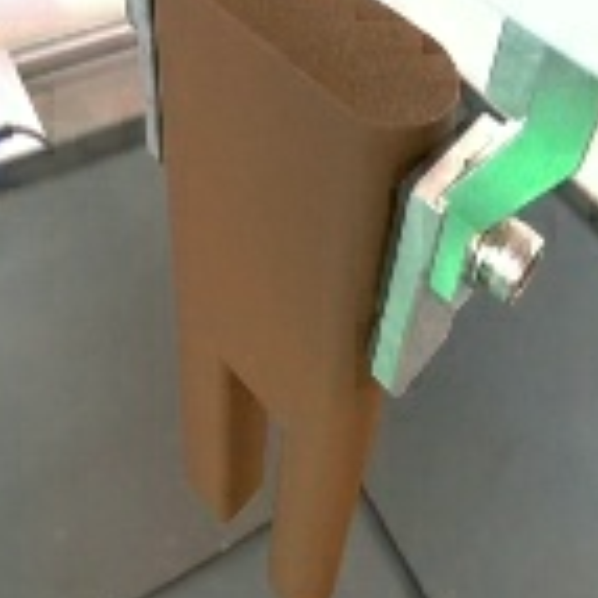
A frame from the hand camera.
I'm trying to figure out if the surface at (98, 39) or the surface at (273, 282) is closer to the camera. Which? Reply in plain English.
Between the surface at (98, 39) and the surface at (273, 282), the one that comes first in depth is the surface at (273, 282).
I'm trying to figure out if the surface at (273, 202) or the surface at (140, 211) is closer to the camera. Which? Reply in plain English.
Between the surface at (273, 202) and the surface at (140, 211), the one that comes first in depth is the surface at (273, 202).
I'm trying to figure out if the surface at (43, 382) or the surface at (453, 391) is closer to the camera. Which? Reply in plain English.
Between the surface at (43, 382) and the surface at (453, 391), the one that comes first in depth is the surface at (43, 382).
Tell me the distance between the camera and the surface at (194, 219). Roughly is fine. Reply in plain English.
From the lens, the surface at (194, 219) is about 16cm away.
Tell me how far it is between the surface at (98, 39) and the surface at (43, 382). Roughly is fine. Reply in plain English.
Going straight from the surface at (98, 39) to the surface at (43, 382) covers 51cm.
